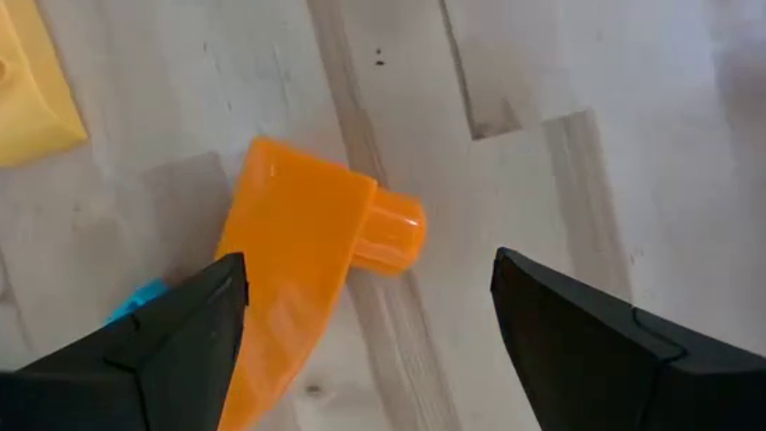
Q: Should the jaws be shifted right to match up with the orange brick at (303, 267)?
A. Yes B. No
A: B
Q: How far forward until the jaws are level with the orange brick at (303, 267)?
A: 21 millimetres
